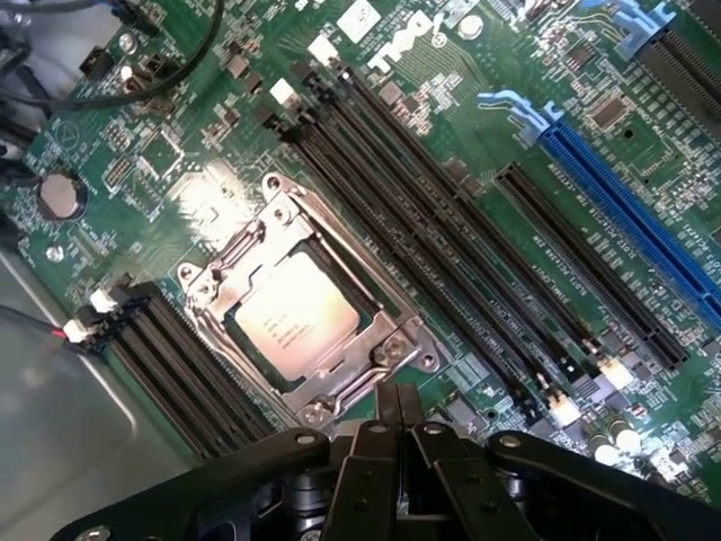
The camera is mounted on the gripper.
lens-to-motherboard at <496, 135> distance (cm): 16.1
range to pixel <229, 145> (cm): 18.3
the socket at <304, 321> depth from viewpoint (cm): 17.7
